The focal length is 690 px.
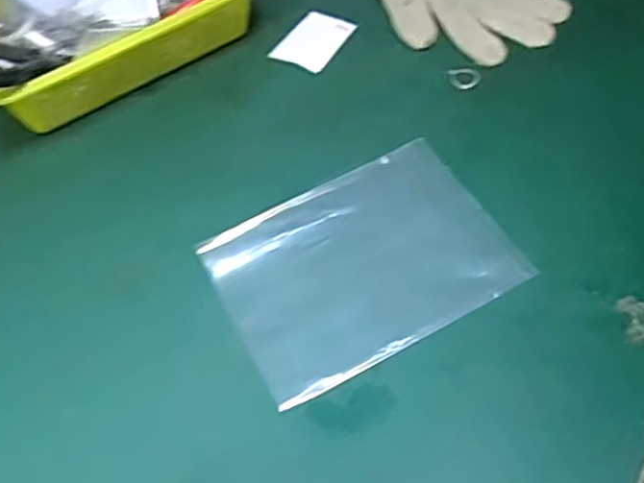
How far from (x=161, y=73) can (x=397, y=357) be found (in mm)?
335

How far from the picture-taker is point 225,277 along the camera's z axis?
0.502 meters

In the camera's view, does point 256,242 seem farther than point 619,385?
Yes

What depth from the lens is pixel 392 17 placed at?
65.6 cm

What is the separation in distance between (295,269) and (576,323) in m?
0.199

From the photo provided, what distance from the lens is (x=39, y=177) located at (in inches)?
22.89

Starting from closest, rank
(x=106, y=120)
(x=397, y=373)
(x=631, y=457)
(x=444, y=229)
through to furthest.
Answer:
(x=631, y=457), (x=397, y=373), (x=444, y=229), (x=106, y=120)

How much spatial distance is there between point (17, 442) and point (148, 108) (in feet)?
0.953

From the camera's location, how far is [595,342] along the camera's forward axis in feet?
1.499

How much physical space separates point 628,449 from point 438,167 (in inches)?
9.39

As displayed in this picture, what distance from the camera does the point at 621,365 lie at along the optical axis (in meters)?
0.444

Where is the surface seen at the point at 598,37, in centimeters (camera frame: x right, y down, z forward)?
(24.9, -18.4, 60.8)

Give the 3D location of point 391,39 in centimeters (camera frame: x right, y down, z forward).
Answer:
(6.5, -19.0, 63.8)

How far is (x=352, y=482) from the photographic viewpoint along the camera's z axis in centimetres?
42.7

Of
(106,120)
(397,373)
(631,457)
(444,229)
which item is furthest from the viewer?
(106,120)

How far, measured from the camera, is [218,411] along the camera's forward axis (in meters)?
0.453

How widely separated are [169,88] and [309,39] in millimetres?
140

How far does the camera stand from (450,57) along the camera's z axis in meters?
0.619

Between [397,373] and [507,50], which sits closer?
[397,373]

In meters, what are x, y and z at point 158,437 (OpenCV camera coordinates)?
(-0.106, 0.126, 0.453)

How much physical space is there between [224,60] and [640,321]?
0.410 m

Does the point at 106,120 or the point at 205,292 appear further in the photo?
the point at 106,120

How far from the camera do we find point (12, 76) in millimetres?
525
